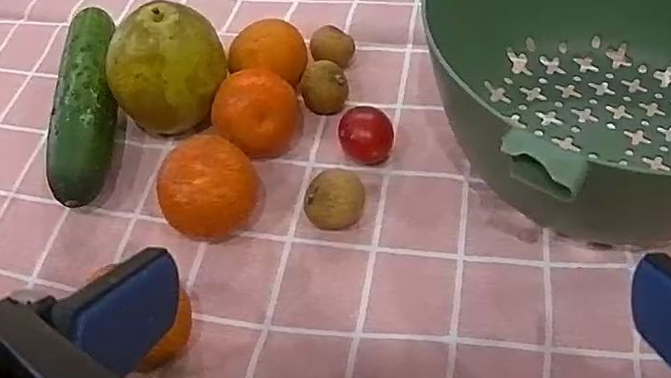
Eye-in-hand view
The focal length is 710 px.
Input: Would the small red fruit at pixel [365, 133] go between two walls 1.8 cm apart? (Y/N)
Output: N
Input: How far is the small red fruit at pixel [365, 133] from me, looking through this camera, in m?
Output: 0.340 m
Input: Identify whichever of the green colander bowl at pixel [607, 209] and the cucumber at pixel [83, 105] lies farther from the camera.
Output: the cucumber
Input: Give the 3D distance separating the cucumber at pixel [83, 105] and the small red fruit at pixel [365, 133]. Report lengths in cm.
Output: 14.6 cm
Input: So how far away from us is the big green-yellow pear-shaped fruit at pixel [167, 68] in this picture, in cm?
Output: 32.6 cm
